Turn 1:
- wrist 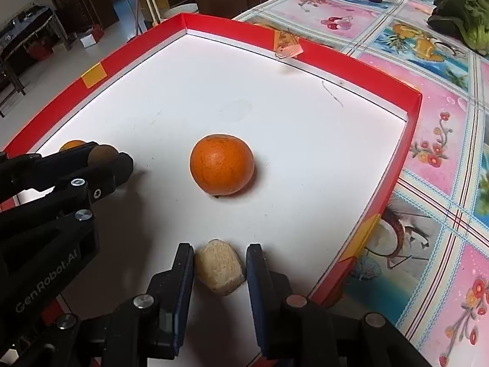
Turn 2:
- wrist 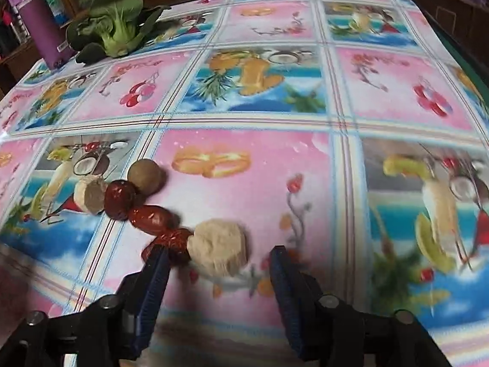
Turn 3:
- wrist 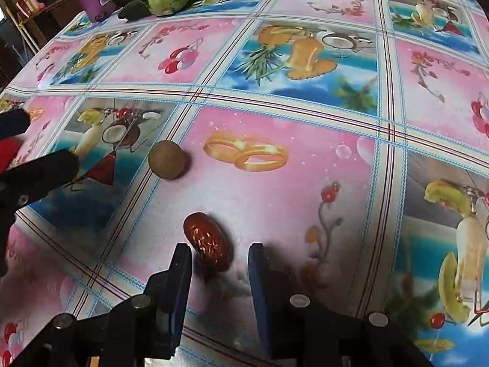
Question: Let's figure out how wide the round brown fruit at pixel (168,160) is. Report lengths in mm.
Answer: ~23 millimetres

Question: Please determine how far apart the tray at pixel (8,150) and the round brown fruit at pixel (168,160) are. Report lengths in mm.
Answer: ~220 millimetres

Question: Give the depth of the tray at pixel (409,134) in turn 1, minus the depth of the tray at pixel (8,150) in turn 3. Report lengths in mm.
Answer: -99 millimetres

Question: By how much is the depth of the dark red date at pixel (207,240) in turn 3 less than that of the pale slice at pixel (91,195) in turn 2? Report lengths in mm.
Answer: 27 millimetres

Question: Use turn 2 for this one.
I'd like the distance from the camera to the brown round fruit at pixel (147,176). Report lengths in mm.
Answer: ~152 millimetres

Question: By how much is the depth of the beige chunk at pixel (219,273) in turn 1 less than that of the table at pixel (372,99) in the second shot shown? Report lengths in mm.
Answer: 67 millimetres

